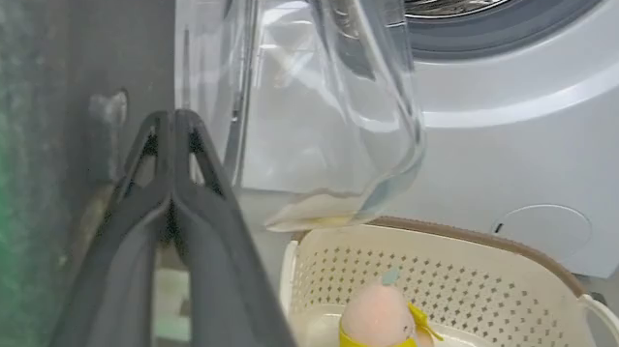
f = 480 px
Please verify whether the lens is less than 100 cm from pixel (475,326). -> Yes
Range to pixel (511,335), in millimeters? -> 636 mm
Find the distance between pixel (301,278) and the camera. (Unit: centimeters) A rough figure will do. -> 56 cm
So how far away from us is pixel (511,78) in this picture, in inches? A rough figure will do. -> 22 in
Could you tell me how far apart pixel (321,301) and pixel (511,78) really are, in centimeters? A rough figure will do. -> 34 cm
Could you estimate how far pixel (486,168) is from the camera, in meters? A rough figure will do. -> 0.63 m
